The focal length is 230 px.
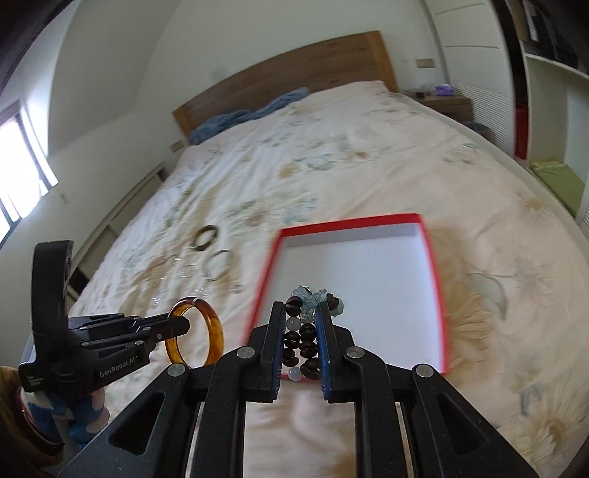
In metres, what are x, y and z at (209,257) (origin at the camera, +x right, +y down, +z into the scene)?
(-0.187, 0.015, 0.445)

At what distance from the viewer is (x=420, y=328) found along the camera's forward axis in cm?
20.7

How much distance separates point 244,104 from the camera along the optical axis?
152.7cm

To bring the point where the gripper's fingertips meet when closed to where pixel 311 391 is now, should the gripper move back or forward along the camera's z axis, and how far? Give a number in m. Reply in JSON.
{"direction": "forward", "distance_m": 0.071}

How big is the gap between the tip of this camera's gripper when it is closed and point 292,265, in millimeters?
207

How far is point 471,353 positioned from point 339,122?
0.923 metres

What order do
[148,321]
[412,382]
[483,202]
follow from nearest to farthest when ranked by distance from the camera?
[412,382]
[148,321]
[483,202]

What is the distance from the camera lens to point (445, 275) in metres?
0.230

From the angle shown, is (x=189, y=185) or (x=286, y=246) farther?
(x=189, y=185)

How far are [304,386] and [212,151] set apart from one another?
4.847 feet

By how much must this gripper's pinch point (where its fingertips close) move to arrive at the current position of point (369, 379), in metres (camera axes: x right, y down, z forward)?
(0.022, 0.006, -0.066)

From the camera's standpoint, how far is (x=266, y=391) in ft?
0.210

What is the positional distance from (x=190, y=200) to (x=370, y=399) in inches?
33.80

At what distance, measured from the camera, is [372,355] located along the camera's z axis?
0.248 feet

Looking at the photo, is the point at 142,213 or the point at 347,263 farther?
the point at 142,213

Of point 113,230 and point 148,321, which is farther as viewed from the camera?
point 113,230

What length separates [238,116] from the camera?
1413mm

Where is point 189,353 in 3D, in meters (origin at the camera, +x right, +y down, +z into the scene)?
(-0.171, 0.158, 0.295)

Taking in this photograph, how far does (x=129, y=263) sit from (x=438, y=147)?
925 millimetres

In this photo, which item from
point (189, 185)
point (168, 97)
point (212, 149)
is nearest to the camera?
point (189, 185)

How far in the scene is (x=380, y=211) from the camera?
1.116 ft

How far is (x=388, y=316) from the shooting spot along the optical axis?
9.14 inches

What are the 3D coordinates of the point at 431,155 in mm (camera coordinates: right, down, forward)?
(281, -202, 393)

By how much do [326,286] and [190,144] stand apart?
167.0cm

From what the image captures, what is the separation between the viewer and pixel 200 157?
52.26 inches

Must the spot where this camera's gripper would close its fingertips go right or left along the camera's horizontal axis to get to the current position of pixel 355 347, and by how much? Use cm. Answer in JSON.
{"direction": "right", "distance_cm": 2.0}

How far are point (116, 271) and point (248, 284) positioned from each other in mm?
650
